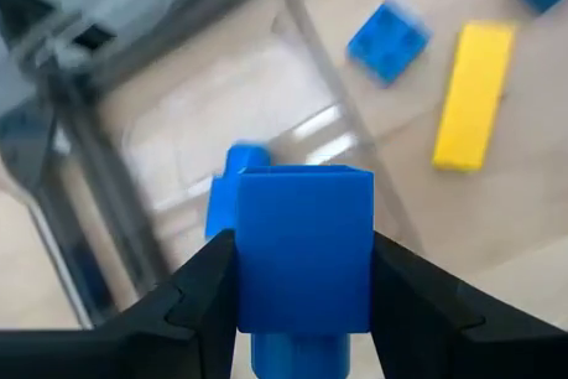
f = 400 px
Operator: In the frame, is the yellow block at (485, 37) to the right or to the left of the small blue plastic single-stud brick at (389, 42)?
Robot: Right
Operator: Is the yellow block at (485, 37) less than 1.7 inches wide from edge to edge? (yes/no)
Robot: Yes
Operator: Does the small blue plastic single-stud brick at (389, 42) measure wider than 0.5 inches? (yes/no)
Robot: Yes
